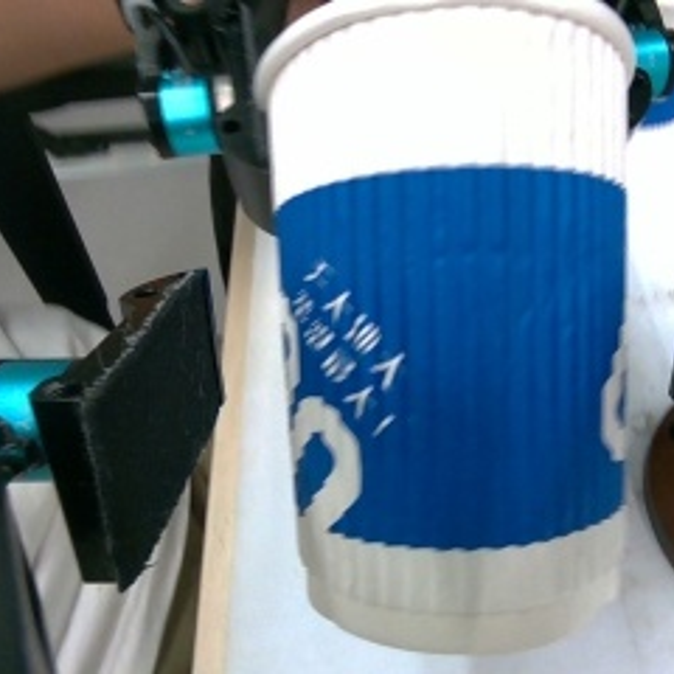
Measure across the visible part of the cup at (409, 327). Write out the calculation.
True span ≈ 5.4 cm
Edge pixels: (282, 327), (622, 327)
Span in the image = 622 - 282 = 340 px
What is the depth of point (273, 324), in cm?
30.6
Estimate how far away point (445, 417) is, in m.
0.09
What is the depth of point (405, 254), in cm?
8.5
